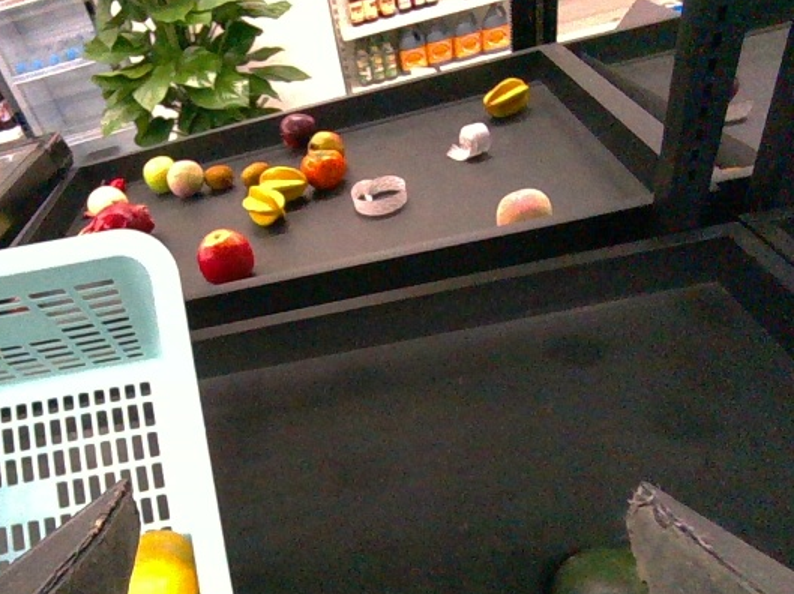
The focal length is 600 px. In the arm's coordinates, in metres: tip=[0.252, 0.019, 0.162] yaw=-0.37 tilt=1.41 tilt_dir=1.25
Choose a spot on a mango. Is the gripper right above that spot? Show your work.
Mango: pixel (164, 581)
Where the gripper would land: below the image
Error right in the image ~ -0.189 m
Error up in the image ~ 0.159 m
Image right, in the arm's axes = (cos(yaw), sin(yaw)) = (cos(-0.37), sin(-0.37)) = (0.932, -0.362)
Image up, in the arm's axes = (-sin(yaw), cos(yaw)) = (0.362, 0.932)
Move = error right * image right + error up * image up = -0.189 * (0.932, -0.362) + 0.159 * (0.362, 0.932) = (-0.119, 0.217) m
Goal = tip + move = (0.252, 0.019) + (-0.119, 0.217) = (0.133, 0.236) m
Length of the move = sqrt((-0.119)**2 + 0.217**2) = 0.247 m
Lined up (within 0.02 m)? 0.247 >= 0.02, so no
